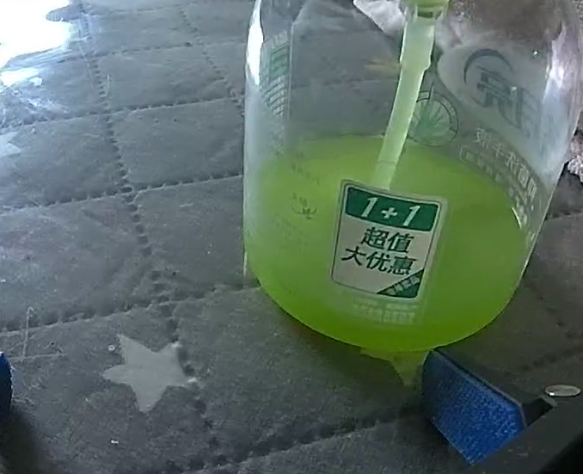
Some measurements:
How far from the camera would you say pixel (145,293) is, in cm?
18.0 cm
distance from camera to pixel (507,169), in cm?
13.7 cm
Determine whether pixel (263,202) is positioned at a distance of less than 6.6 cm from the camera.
no
